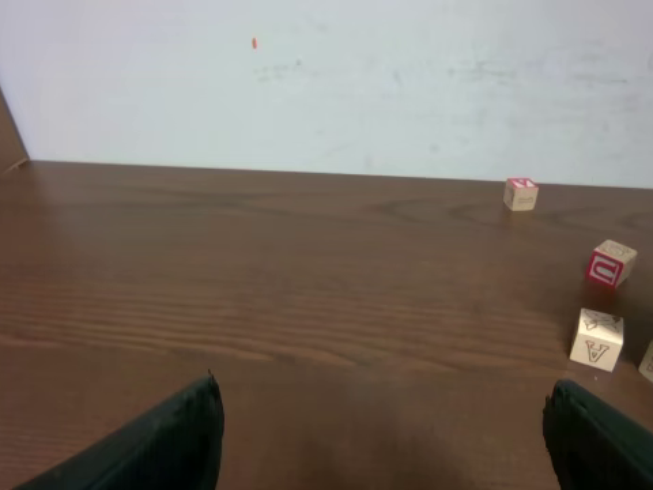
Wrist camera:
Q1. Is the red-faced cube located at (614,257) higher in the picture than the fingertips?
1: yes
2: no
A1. 1

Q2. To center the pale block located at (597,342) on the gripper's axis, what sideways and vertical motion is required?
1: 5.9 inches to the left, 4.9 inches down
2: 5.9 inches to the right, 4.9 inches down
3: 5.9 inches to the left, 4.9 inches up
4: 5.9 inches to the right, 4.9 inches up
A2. 2

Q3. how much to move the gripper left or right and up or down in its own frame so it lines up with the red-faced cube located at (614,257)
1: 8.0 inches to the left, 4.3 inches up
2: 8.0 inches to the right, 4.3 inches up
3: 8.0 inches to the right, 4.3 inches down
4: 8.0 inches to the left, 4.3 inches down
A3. 3

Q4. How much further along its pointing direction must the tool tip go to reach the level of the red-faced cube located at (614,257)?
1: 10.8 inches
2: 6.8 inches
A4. 1

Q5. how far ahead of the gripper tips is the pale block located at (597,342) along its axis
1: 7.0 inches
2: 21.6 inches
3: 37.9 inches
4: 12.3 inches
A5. 1

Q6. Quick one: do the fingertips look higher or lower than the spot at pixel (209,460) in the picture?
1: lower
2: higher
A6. 2

